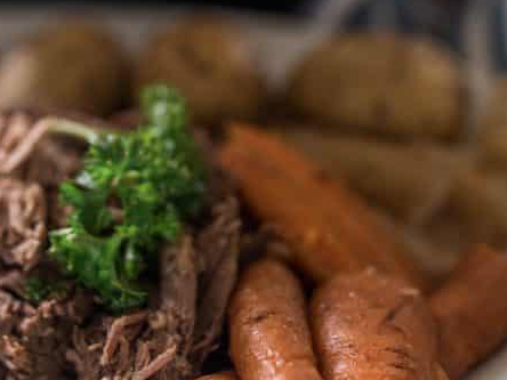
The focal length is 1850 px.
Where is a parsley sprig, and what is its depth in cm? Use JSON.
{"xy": [129, 199], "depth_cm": 53.8}
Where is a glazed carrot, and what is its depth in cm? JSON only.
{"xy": [282, 373], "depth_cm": 50.3}
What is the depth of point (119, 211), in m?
0.54
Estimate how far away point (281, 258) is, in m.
0.56
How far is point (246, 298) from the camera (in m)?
0.54
